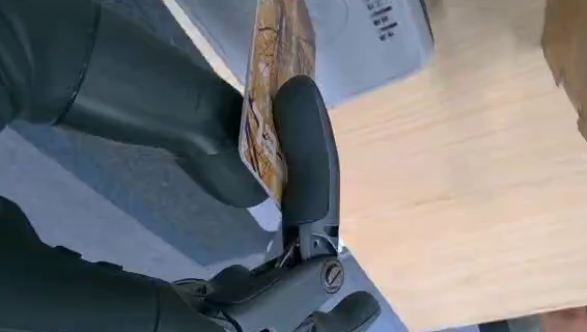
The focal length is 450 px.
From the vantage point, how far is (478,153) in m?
0.306

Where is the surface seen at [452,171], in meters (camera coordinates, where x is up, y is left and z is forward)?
(-0.004, -0.115, 0.322)

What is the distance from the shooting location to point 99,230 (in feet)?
6.284

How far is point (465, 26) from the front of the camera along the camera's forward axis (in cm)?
23.0

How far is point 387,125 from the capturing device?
28.2cm

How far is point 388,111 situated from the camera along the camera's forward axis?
274 mm

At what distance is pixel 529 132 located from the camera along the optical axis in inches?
11.43

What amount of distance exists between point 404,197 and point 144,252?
1932 mm

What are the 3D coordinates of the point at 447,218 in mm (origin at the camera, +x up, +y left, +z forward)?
(-44, -128, 370)

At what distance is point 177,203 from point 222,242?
338mm

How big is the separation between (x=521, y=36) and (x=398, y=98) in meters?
0.070

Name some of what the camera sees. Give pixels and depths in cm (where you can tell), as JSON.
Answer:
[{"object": "white sensor", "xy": [358, 8], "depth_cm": 18.5}, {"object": "brown-and-gold patterned card", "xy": [273, 50]}]

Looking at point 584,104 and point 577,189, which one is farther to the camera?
point 577,189

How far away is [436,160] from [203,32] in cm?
18.7

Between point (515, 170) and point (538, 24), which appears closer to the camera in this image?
point (538, 24)

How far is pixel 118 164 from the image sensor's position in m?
1.564

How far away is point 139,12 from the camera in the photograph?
1.101 metres

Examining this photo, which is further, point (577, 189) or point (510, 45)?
point (577, 189)
